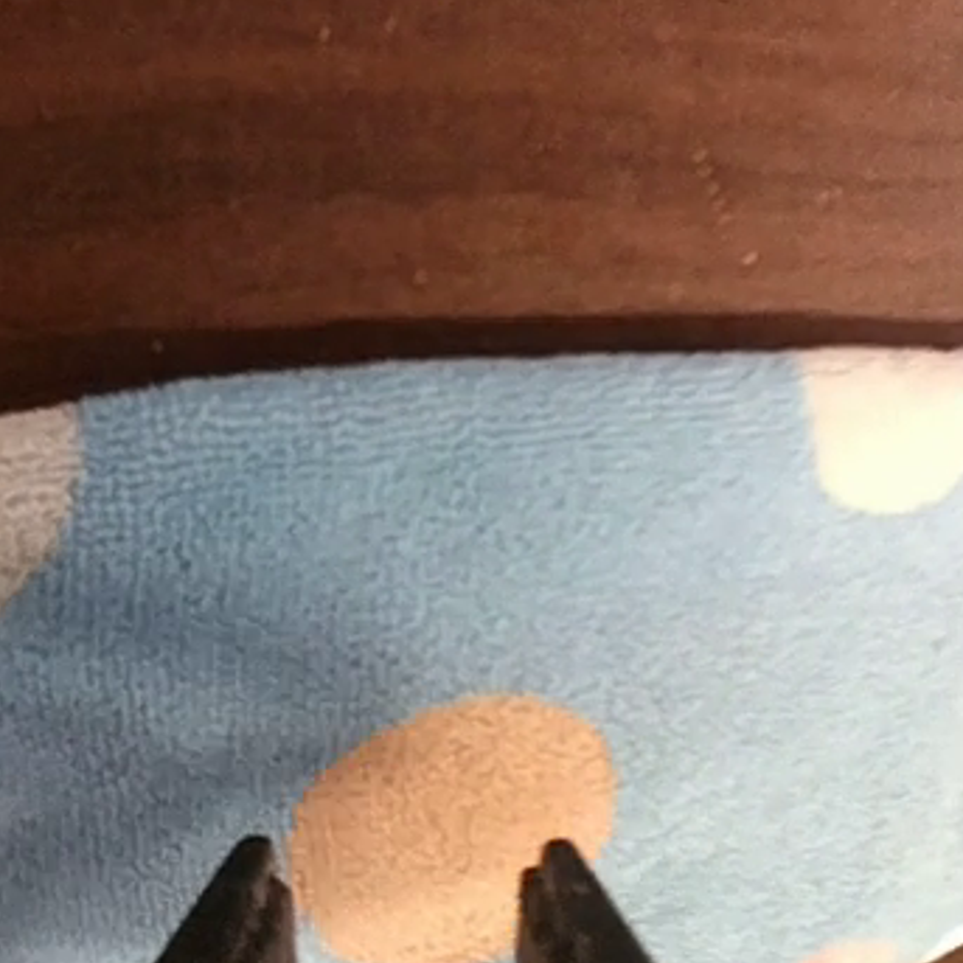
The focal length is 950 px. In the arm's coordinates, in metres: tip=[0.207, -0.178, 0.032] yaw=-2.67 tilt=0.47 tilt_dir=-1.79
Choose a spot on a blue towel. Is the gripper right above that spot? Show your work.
Blue towel: pixel (854, 644)
Going straight down, the gripper lands at: (351, 791)
Error right in the image ≈ 0.081 m
Error up in the image ≈ 0.010 m
Image right, in the arm's axes = (cos(yaw), sin(yaw)) = (cos(-2.67), sin(-2.67)) = (-0.891, -0.454)
Image up, in the arm's axes = (-sin(yaw), cos(yaw)) = (0.454, -0.891)
Move = error right × image right + error up × image up = 0.081 × (-0.891, -0.454) + 0.010 × (0.454, -0.891) = (-0.068, -0.046) m
Target = tip + move = (0.207, -0.178) + (-0.068, -0.046) = (0.139, -0.224) m
Distance to move = √((-0.068)² + (-0.046)²) = 0.082 m
Lined up (within 0.02 m)? 0.082 ≥ 0.02, so no
